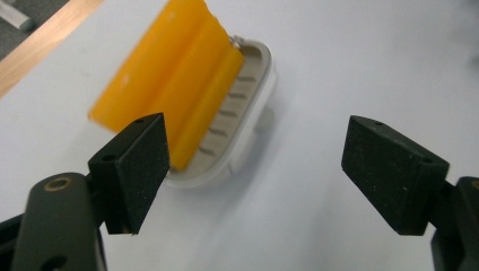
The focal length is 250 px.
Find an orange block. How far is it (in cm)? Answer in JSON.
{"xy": [170, 72], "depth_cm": 17.0}
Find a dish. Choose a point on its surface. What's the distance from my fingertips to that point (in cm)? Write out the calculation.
Where the fingertips would meet: at (261, 140), depth ≈ 11.2 cm
Dish: at (252, 89), depth ≈ 19.4 cm
Ahead = object depth - fingertip depth = 19.4 - 11.2 = 8.2 cm
Right of the fingertips ≈ 0.0 cm
Down from the fingertips ≈ -3.8 cm
Total distance = √(ahead² + right² + down²) = √(8.2² + 0.0² + (-3.8)²) = 9.0 cm
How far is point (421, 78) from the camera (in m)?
0.241
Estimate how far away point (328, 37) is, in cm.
25.9
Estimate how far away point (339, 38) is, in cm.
25.8
